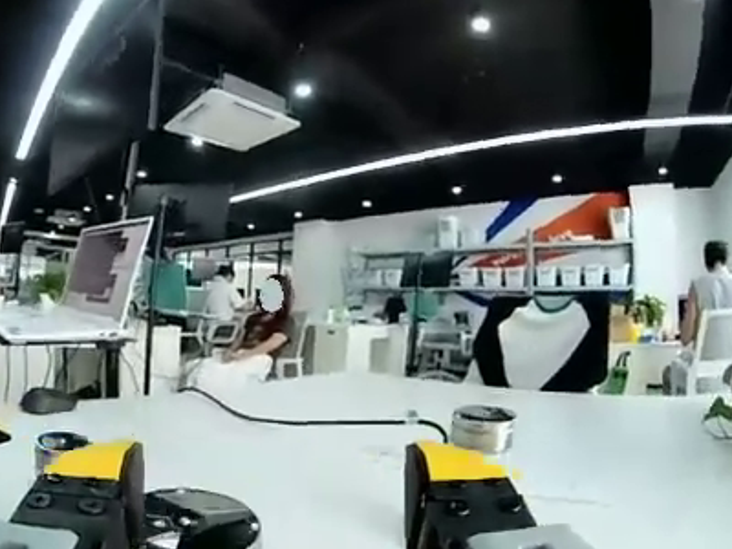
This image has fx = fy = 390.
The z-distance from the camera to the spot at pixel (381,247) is 571.7 cm.
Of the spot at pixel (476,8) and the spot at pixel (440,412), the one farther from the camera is the spot at pixel (476,8).
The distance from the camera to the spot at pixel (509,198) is 550.0 cm.
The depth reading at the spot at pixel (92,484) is 5.8 cm.
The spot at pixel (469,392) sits 91.7 cm from the camera.
